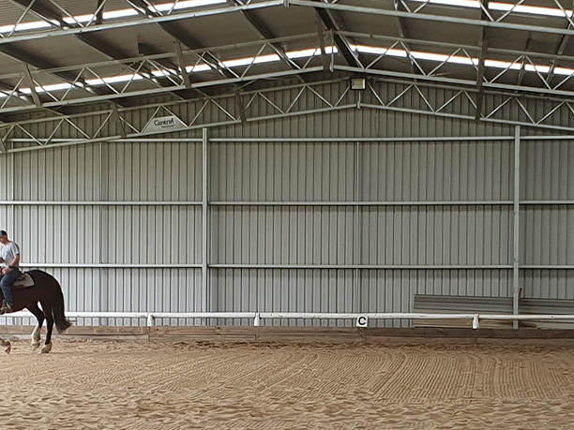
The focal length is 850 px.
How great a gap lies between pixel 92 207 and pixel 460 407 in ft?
49.9

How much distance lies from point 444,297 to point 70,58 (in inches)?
400

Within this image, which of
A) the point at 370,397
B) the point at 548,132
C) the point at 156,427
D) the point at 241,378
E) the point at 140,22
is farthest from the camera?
the point at 548,132

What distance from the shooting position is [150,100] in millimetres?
22876

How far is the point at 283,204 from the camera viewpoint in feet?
71.3

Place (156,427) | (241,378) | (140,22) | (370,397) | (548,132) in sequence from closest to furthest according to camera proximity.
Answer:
1. (156,427)
2. (370,397)
3. (241,378)
4. (140,22)
5. (548,132)

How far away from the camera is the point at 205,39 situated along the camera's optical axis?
60.4ft

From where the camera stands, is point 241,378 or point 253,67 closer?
point 241,378

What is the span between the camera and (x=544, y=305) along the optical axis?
2048 cm

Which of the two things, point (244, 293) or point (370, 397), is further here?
point (244, 293)

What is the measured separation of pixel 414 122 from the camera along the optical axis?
70.7 feet

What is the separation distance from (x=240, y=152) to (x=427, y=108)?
4.87 meters

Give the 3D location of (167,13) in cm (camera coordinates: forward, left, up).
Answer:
(1536, 204, 346)

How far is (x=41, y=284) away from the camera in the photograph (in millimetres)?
15536

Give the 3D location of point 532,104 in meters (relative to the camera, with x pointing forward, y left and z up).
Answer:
(21.05, -6.10, 2.75)

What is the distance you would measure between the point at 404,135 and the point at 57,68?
27.1 ft

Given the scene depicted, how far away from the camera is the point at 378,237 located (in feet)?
70.1

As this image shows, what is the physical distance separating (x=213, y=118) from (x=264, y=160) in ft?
5.74

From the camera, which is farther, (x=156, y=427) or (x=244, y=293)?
(x=244, y=293)

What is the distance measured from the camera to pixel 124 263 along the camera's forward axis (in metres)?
22.3

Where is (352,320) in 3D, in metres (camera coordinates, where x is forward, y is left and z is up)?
(21.35, -1.65, -2.68)

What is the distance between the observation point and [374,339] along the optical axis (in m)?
18.2

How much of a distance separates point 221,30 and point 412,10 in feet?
13.5
